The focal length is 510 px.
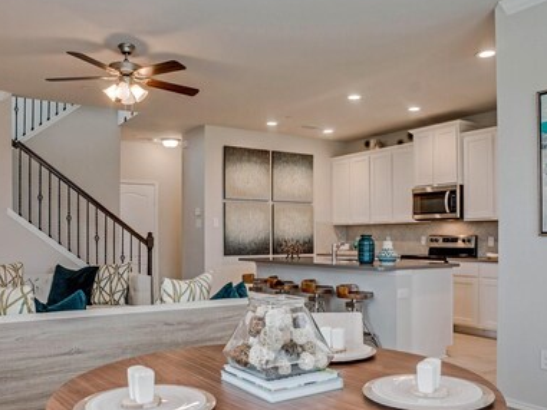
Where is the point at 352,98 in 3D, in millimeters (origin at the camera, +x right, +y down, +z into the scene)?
(877, -1172, 5749)

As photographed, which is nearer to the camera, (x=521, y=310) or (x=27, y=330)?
(x=27, y=330)

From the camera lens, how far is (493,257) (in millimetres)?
5984

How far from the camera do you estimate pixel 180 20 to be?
3.74 metres

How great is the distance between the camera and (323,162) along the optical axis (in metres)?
8.28

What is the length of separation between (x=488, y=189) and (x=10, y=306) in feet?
16.6

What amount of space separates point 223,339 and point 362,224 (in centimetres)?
518

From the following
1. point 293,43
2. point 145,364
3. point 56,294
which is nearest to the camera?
point 145,364

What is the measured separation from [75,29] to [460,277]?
474 centimetres

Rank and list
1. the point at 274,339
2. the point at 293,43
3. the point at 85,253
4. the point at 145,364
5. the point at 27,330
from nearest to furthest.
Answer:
1. the point at 274,339
2. the point at 145,364
3. the point at 27,330
4. the point at 293,43
5. the point at 85,253

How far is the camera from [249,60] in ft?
15.0

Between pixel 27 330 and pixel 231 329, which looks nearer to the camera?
pixel 27 330

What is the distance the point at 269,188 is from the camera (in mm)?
7577

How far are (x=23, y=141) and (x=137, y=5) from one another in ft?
12.4

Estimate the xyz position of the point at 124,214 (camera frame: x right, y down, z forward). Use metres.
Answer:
(-2.45, 0.17, 8.55)

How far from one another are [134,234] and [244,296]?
3.35 metres

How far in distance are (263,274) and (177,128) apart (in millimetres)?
2588

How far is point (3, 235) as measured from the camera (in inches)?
221

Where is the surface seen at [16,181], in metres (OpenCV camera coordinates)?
(-3.13, -0.28, 6.43)

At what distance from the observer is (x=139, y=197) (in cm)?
874

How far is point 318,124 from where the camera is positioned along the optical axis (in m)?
7.07

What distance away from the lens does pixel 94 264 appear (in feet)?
22.3

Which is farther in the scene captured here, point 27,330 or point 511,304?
point 511,304
